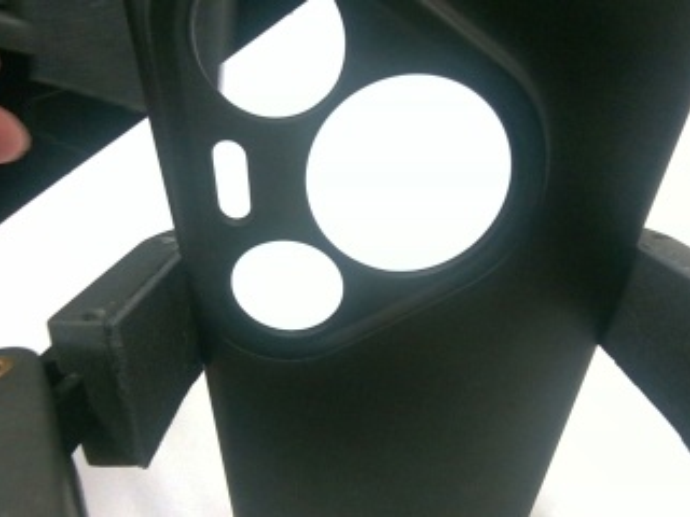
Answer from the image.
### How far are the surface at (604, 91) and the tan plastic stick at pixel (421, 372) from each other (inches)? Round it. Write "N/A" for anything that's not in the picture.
N/A

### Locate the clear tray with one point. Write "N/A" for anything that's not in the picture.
N/A

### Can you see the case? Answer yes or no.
yes

